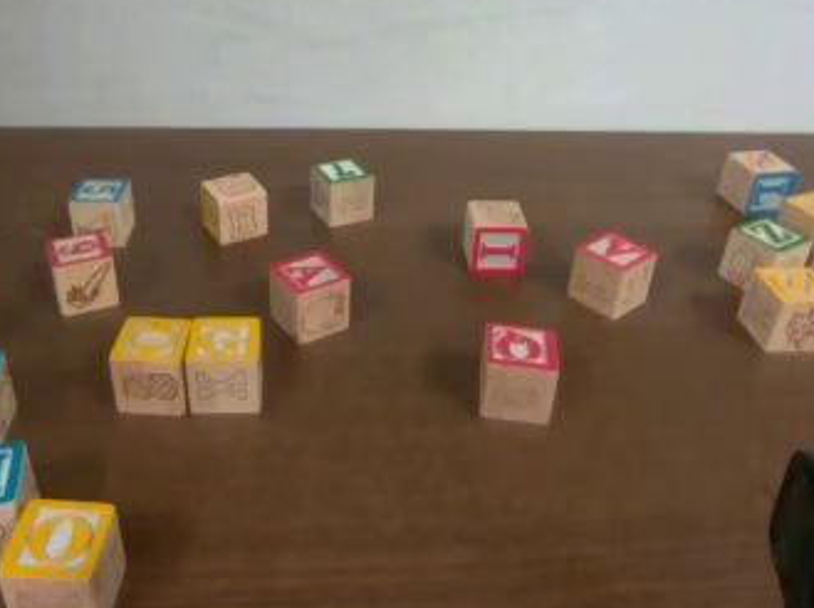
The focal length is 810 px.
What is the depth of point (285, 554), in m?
0.286
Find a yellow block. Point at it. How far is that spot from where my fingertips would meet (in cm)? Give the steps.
Where the fingertips would meet: at (323, 518), depth ≈ 9.5 cm
Yellow block: at (63, 527), depth ≈ 25.8 cm
Forward = object depth − fingertip depth = 25.8 − 9.5 = 16.3 cm
Right of the fingertips ≈ -8.5 cm
Down from the fingertips ≈ 6.1 cm
Straight-line distance = √(forward² + right² + down²) = √(16.3² + (-8.5)² + 6.1²) = 19.4 cm
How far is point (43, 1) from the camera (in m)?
0.585
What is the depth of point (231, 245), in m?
0.476
